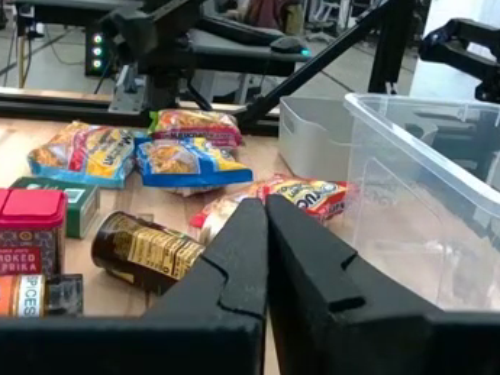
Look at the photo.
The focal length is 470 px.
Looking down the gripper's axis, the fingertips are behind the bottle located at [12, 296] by 136 mm.
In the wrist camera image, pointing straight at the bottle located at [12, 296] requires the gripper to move down.
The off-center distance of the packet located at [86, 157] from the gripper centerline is 152 mm to the left.
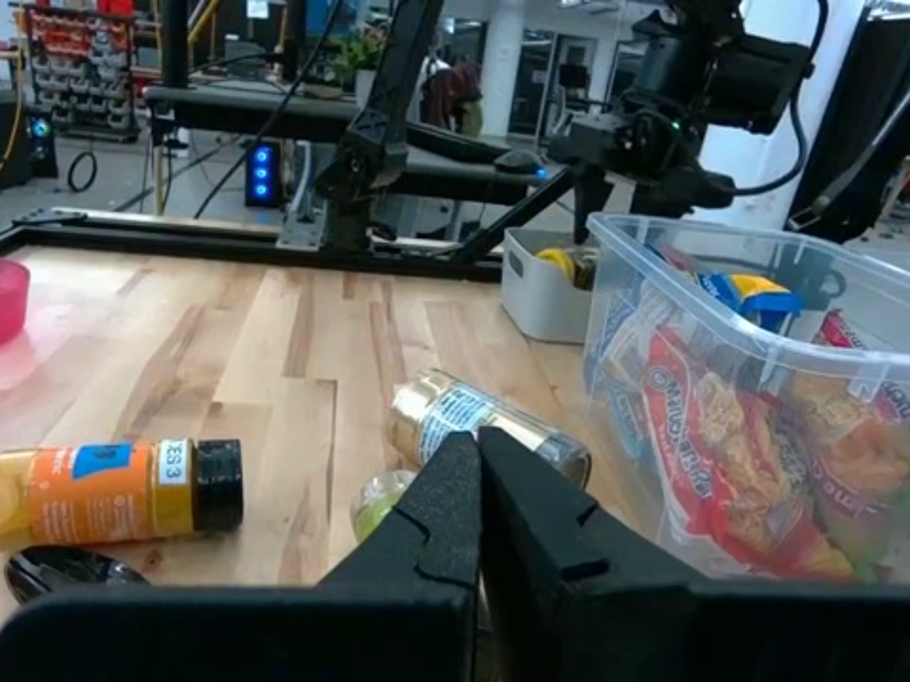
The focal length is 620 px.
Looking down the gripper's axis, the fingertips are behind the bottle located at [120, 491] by 142 mm.
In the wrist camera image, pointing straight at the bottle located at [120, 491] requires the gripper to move down.
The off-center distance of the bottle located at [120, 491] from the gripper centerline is 145 mm to the left.
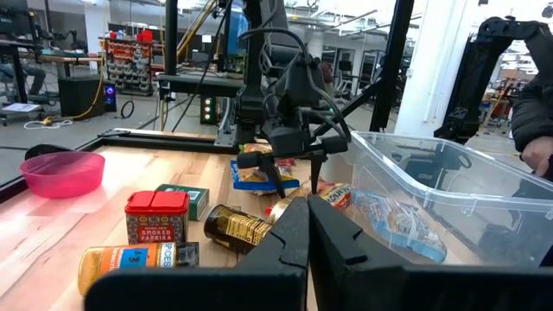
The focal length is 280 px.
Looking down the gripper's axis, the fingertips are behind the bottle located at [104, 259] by 126 mm.
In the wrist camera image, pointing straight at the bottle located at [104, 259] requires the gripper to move down.
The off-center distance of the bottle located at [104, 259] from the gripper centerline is 182 mm to the left.
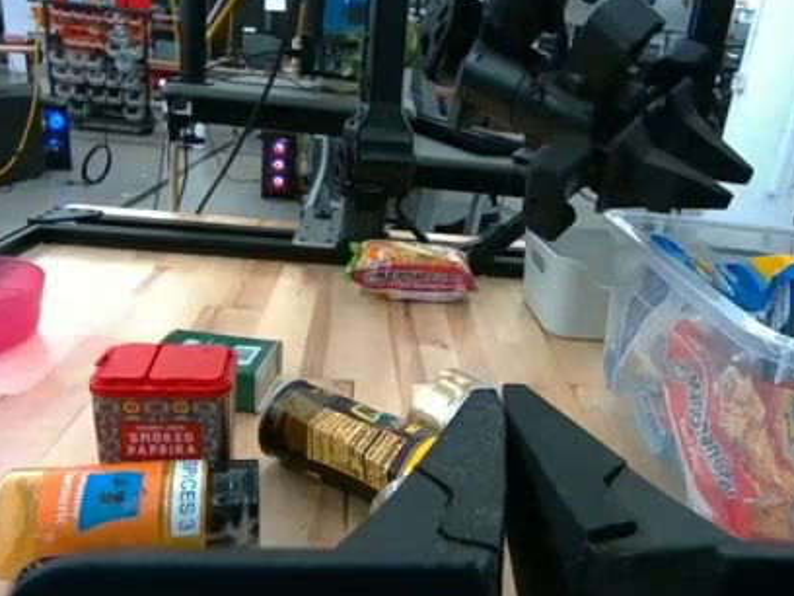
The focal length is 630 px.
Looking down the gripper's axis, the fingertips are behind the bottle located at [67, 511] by 125 mm.
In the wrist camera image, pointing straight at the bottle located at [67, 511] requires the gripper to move down.
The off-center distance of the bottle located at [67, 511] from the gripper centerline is 170 mm to the left.
